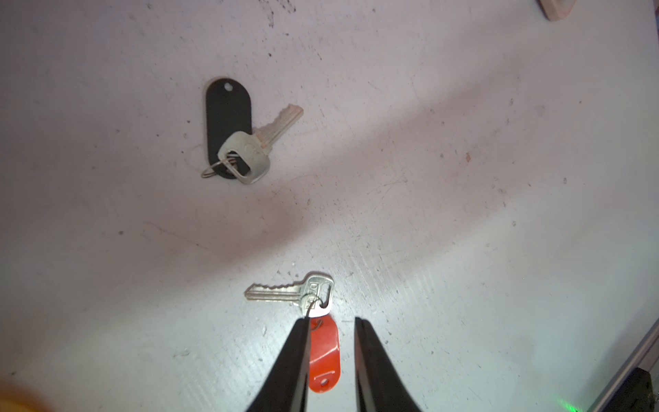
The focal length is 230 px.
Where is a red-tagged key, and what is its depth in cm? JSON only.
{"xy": [324, 351], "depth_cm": 14.8}
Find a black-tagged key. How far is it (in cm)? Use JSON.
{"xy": [228, 124], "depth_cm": 12.4}
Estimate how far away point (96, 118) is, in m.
0.108
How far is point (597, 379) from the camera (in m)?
0.264
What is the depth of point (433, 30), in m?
0.165
